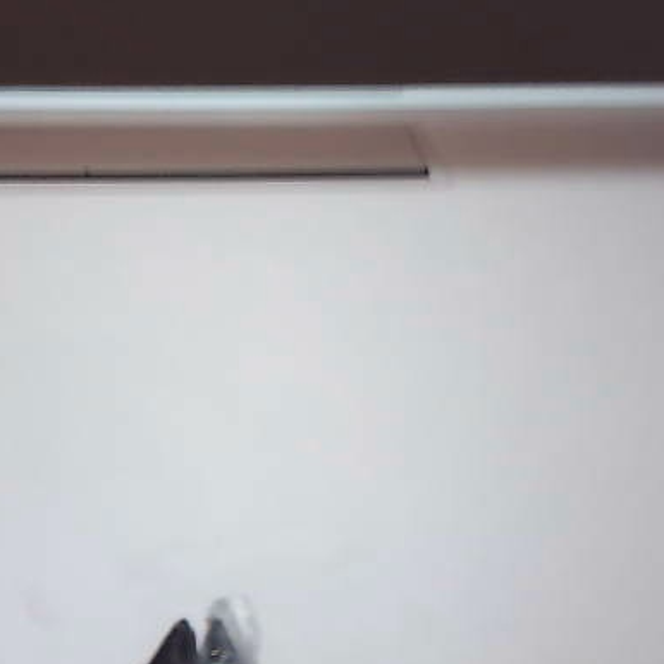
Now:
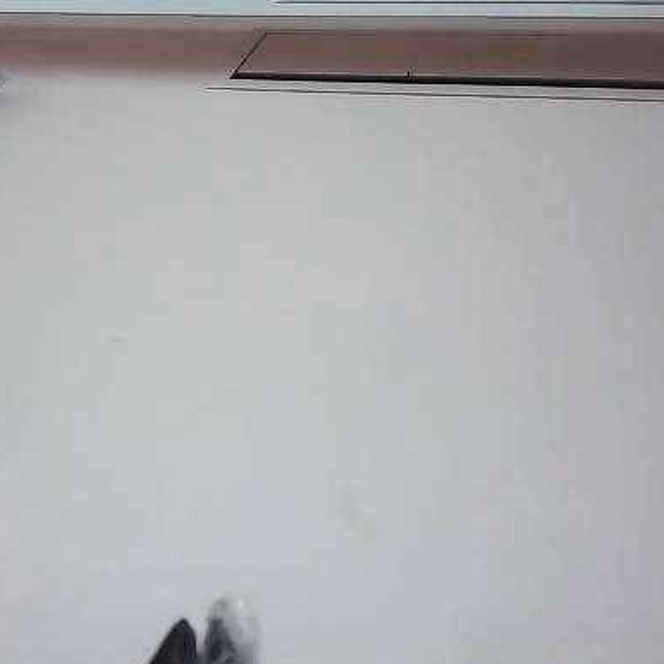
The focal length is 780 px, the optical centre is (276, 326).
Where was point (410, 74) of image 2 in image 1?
[88, 170]
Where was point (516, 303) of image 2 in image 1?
[182, 389]
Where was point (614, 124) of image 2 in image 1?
[263, 213]
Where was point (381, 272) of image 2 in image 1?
[63, 374]
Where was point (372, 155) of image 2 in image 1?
[55, 256]
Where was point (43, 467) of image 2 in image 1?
out of view
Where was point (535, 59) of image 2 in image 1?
[200, 152]
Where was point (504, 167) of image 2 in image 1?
[173, 260]
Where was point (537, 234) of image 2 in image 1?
[200, 322]
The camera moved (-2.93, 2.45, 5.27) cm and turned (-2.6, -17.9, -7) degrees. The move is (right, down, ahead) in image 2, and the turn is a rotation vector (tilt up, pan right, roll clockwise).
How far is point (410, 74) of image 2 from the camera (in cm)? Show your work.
Match in image 1: (88, 170)
Lens distortion: small
Corrected for the turn = (88, 170) rotated by (2.6, 17.9, 7) degrees = (356, 130)
Parallax in y = 130 − 74 = 56 px
Pixels from centre = 130 − 326 = -196 px
Depth = (focal length × move down − pixels from centre × move ahead) / parallax = (780 × 2.45 − (-196) × 5.27) / 56 = (1911 − (-1032.92)) / 56 = 2943.92 / 56 = 52.6 cm
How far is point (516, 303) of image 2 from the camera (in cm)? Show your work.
Match in image 1: (182, 389)
Lens distortion: small
Corrected for the turn = (182, 389) rotated by (2.6, 17.9, 7) degrees = (422, 357)
Parallax in x = 422 − 516 = -94 px
Pixels from centre = 422 − 276 = 146 px
Depth = (focal length × move right − pixels from centre × move ahead) / parallax = (780 × (-2.93) − 146 × 5.27) / (-94) = (-2285.4 − 769.42) / (-94) = -3054.82 / (-94) = 32.5 cm
